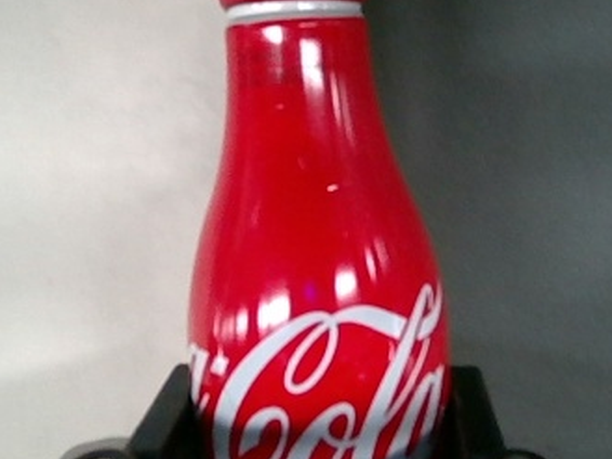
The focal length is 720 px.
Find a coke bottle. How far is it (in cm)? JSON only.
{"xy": [320, 359], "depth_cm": 12.6}
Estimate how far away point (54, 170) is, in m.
0.202
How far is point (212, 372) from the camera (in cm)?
13.1
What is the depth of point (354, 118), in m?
0.135
